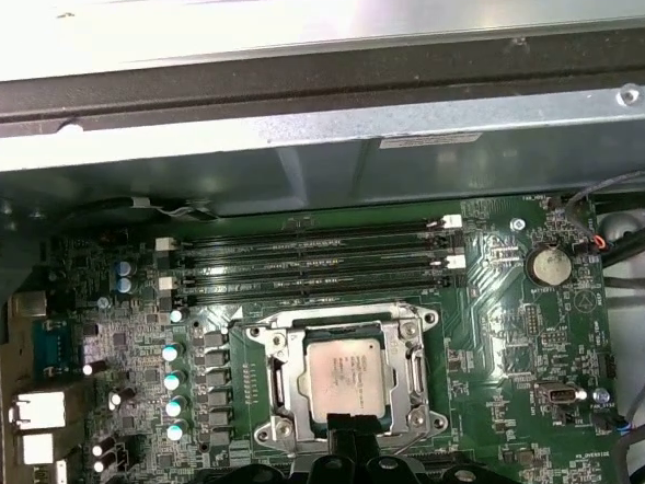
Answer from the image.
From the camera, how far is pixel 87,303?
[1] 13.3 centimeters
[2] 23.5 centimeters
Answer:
2
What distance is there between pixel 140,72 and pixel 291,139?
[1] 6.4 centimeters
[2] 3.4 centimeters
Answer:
2
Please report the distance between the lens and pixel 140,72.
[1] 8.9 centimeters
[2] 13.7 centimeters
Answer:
1
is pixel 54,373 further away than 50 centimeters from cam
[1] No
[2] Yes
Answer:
1
